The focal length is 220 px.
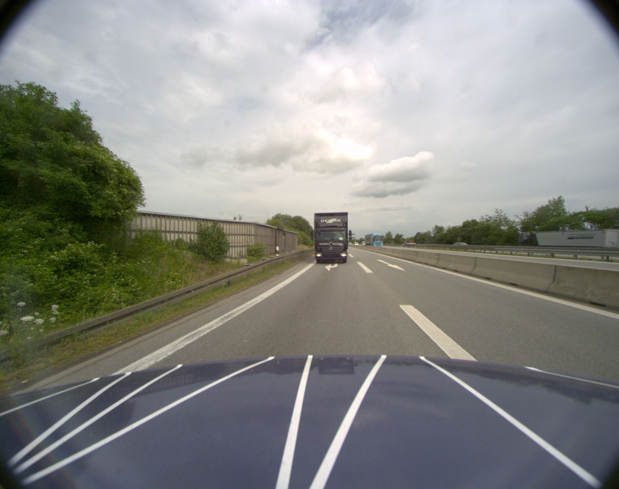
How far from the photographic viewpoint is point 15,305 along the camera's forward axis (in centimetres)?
512

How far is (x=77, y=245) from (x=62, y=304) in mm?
1674

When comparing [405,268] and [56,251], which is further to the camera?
[405,268]

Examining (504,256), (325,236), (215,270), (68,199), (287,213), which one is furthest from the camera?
(287,213)

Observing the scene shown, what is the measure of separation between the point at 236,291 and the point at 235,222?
7642 mm

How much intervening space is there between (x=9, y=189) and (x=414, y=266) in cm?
1728

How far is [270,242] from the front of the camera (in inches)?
741

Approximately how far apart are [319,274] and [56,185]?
947 centimetres

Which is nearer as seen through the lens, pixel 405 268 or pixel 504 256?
pixel 405 268

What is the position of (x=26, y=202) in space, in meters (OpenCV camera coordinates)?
(-9.07, -1.41, 6.94)

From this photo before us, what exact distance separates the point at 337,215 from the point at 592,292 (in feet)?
43.5

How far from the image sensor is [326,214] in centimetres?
1701

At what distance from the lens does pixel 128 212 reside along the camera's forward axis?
6.99 metres

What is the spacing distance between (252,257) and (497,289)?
1286 centimetres

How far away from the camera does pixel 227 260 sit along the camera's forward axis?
13635 mm

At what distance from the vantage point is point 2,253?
5.41m

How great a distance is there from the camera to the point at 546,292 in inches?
240

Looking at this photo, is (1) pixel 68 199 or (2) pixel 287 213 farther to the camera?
(2) pixel 287 213

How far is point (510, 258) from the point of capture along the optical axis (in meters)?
18.8

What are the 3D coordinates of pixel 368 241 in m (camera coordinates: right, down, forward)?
(17.92, -1.52, 67.52)

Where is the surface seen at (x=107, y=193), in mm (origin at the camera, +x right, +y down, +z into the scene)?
(-6079, -1610, 6492)

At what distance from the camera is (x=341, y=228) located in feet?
51.9

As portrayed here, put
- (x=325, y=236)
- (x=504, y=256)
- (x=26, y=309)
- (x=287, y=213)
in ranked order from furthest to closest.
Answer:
(x=287, y=213)
(x=504, y=256)
(x=325, y=236)
(x=26, y=309)
